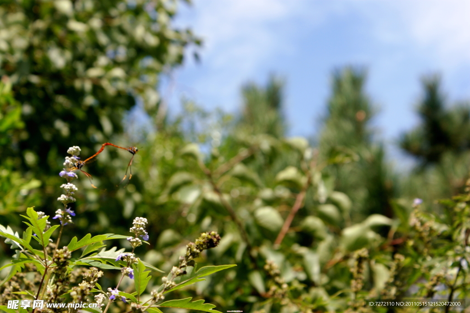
- What's the z-distance of the palmate leaf at (112, 258) from the camera?
- 47.0 centimeters
- What's the camera depth reading for the mating dragonfly pair?
- 50.4 centimeters
- How far off is the white flower cluster at (67, 187) from whoever took this picture?
- 45.9 centimeters
- Does the twig at (229, 209) sit beyond the 40 centimeters mark from the camera?
- yes
- What's the camera's distance to pixel (40, 99)?
- 123.4 centimeters
- Range to pixel (248, 255)?
- 96.9 centimeters
